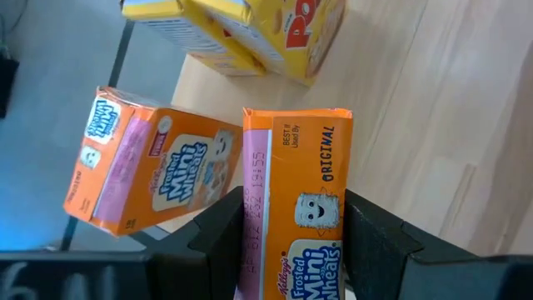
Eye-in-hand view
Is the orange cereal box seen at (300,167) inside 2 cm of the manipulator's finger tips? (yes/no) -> no
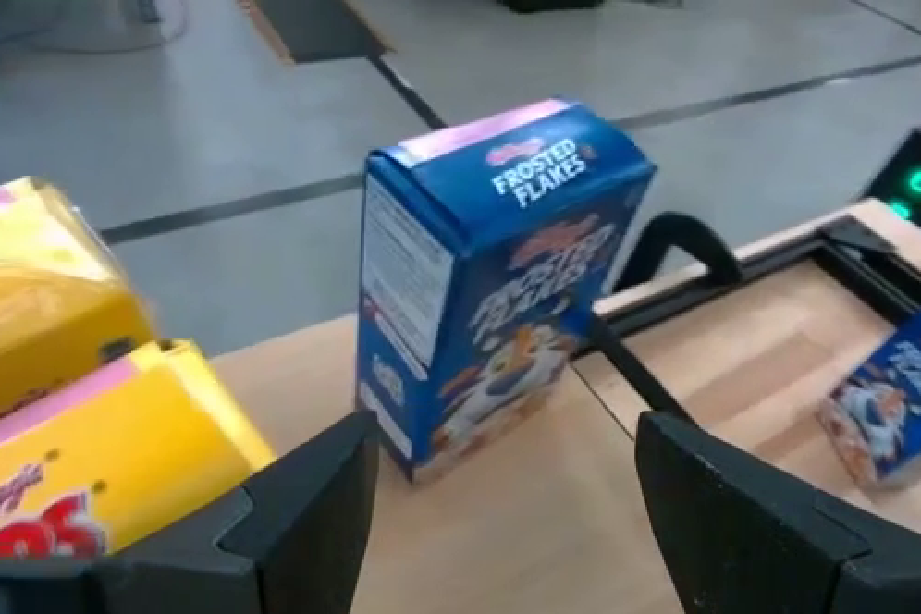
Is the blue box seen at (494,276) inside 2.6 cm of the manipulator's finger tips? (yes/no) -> no
